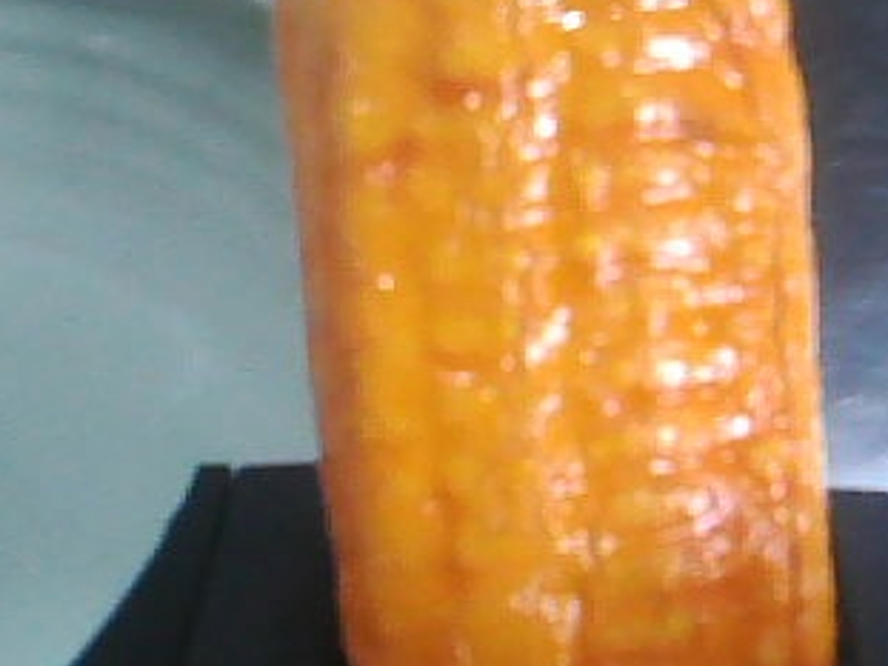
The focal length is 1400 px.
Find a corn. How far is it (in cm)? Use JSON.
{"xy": [546, 104], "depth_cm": 8.2}
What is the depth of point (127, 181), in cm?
19.0
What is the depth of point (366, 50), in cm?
8.2
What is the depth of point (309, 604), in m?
0.094
